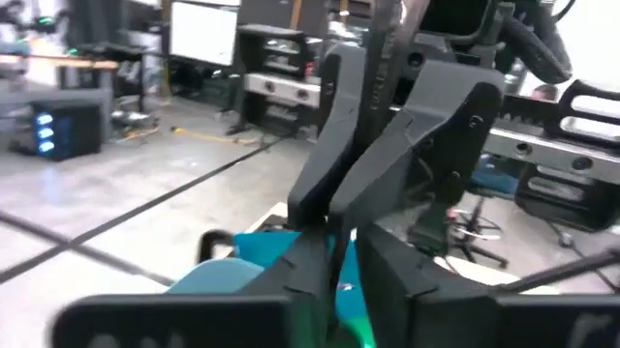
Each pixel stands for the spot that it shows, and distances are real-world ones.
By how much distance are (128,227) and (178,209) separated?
391mm

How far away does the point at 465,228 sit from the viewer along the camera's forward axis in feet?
8.38

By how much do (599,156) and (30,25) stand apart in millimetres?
3806

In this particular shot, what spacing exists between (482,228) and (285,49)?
296.3 cm

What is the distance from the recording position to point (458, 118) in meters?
0.11

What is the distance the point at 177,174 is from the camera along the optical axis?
9.449ft

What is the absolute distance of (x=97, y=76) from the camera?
304.8 centimetres

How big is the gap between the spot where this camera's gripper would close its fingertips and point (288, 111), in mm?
89

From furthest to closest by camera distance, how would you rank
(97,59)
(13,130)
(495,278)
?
(97,59)
(13,130)
(495,278)

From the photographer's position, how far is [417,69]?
0.12m

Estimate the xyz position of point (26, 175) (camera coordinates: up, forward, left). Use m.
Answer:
(0.011, 2.340, 2.161)

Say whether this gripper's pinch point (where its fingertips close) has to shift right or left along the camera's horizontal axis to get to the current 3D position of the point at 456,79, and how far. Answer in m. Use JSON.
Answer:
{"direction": "right", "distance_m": 0.041}

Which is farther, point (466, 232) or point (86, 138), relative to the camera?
point (86, 138)

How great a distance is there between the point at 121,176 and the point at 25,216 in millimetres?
778

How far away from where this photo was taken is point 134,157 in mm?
3027

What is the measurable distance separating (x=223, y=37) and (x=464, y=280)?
5372mm

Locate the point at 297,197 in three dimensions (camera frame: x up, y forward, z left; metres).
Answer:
(-0.007, 0.102, 0.005)

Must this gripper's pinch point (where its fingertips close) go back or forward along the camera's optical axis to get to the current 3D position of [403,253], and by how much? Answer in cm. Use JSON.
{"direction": "back", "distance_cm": 3.3}

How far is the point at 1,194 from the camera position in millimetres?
2050

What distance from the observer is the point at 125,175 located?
2.66 metres

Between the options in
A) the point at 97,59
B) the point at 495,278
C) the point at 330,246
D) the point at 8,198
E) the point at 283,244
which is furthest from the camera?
the point at 97,59

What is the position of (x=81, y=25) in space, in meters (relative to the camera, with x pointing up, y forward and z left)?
(1.456, 2.979, 2.222)

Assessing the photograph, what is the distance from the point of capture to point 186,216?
227.3cm

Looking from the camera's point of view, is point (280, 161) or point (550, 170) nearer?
point (550, 170)

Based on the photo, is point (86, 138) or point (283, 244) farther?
point (86, 138)

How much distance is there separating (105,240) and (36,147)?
1465 mm

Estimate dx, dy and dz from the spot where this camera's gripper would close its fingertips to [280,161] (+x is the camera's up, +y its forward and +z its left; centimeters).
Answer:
(19.9, 364.5, 40.1)
